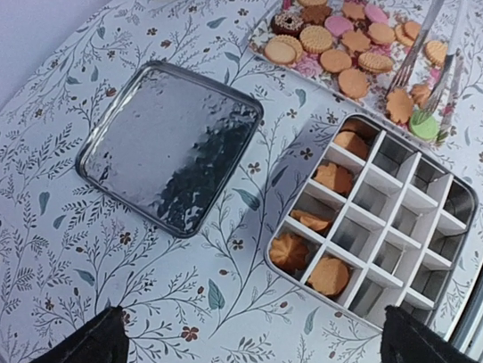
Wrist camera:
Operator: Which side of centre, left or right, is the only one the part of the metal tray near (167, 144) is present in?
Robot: left
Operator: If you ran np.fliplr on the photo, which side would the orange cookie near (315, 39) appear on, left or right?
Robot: left
